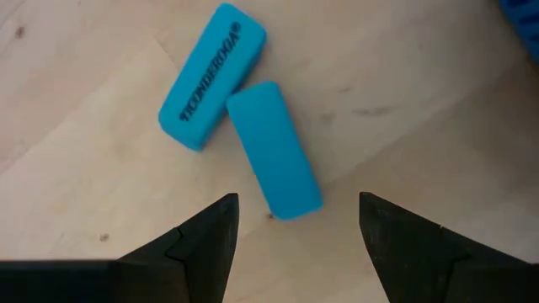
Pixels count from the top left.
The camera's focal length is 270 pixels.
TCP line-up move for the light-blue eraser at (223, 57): 3 cm left, then 5 cm up
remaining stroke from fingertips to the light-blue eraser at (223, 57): 1 cm
